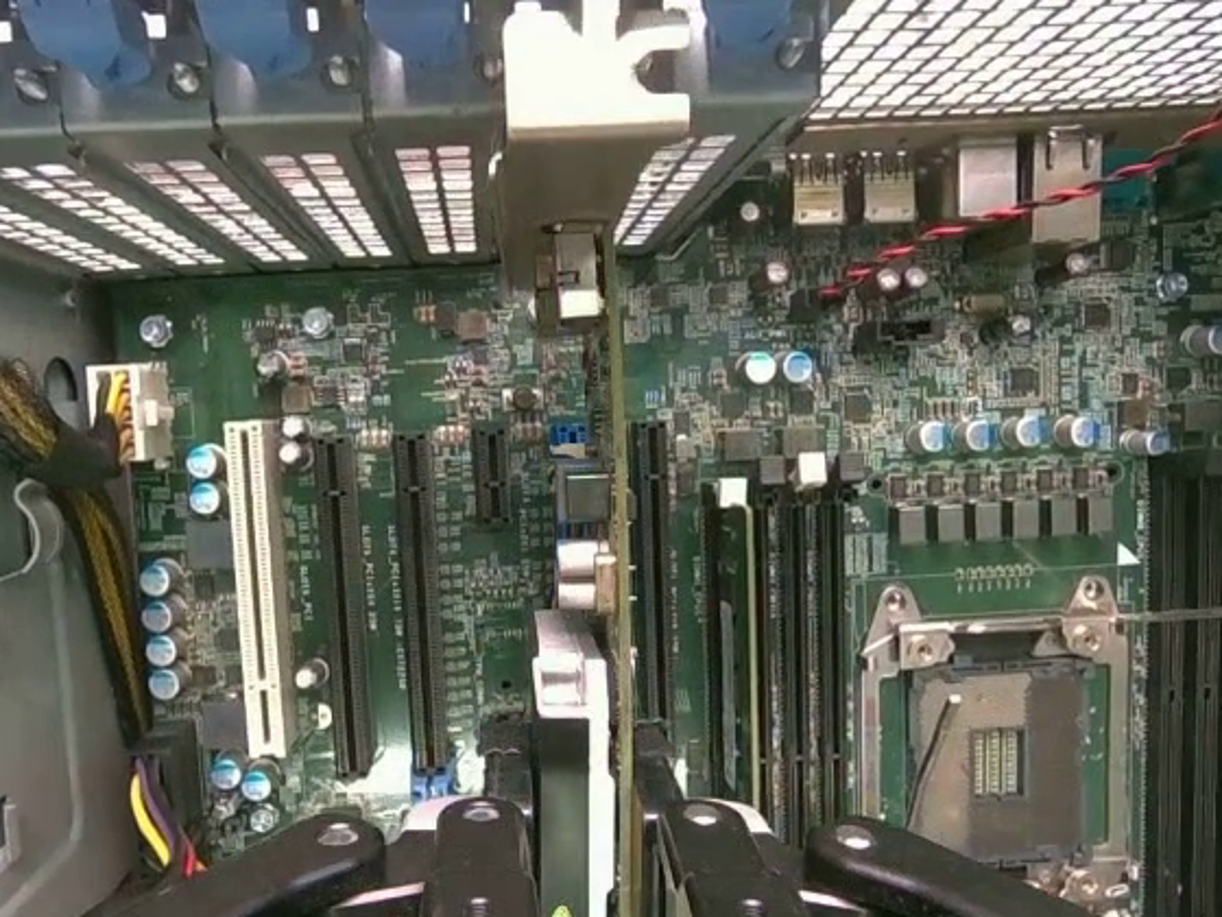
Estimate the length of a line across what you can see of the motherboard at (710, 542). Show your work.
Physical span ~ 28.6 cm
Endpoints: (139, 522), (1192, 559)
Span in pixels = sqrt((1192 - 139)**2 + (559 - 522)**2) = 1054 px
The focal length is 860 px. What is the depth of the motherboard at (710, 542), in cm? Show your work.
Distance from the camera = focal length * physical span / span in pixels = 860 * 28.6 / 1054 = 23.3 cm
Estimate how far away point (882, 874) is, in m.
0.09
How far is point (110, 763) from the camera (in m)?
0.22
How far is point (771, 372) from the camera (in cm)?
22.0
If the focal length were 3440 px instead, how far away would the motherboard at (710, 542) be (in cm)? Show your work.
Distance from the camera = focal length * physical span / span in pixels = 3440 * 28.6 / 1054 = 93.3 cm
